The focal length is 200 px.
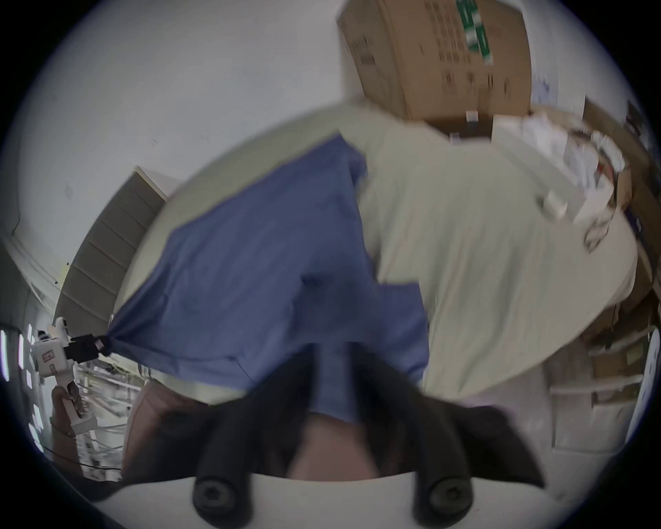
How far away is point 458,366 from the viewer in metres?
0.144

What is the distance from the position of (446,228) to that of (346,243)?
0.135 meters

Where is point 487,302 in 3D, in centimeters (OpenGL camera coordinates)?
(16.7, -4.1, -16.1)

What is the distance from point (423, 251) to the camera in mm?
219

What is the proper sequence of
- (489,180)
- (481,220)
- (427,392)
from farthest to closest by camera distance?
(489,180)
(481,220)
(427,392)

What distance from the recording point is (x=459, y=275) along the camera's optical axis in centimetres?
18.9

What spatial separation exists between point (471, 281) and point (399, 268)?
87 mm

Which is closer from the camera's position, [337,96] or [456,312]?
[456,312]

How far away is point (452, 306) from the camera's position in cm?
17.5

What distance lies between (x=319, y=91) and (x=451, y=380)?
3.887 ft

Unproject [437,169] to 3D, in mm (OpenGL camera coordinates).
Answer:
(191, 169, -288)

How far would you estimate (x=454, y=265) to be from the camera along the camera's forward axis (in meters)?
0.196

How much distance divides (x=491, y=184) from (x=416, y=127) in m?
0.281

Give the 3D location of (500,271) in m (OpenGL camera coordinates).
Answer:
(0.198, -0.008, -0.171)

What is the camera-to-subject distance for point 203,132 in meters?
0.813

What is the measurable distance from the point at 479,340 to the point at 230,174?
79.2 centimetres

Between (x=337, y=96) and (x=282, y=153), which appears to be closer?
(x=282, y=153)

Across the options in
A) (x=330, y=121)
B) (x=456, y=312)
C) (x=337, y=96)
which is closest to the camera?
(x=456, y=312)

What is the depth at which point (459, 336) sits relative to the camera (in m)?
0.157

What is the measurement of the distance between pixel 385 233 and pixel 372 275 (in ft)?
0.218

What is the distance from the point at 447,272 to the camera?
0.195m

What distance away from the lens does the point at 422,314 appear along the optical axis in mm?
179
